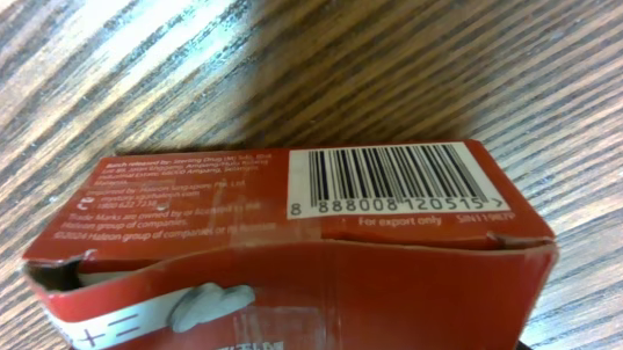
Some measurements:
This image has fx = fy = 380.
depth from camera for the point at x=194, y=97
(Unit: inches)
I'd estimate 2.7 inches.
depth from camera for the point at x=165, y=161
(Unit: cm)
7.0 centimeters from the camera.
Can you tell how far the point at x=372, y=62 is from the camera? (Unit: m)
Maybe 0.066 meters.
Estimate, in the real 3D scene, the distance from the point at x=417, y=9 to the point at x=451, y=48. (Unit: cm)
0.9 centimeters
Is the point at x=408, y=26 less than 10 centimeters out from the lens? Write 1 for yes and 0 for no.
1
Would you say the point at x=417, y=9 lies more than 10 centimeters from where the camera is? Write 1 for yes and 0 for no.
0
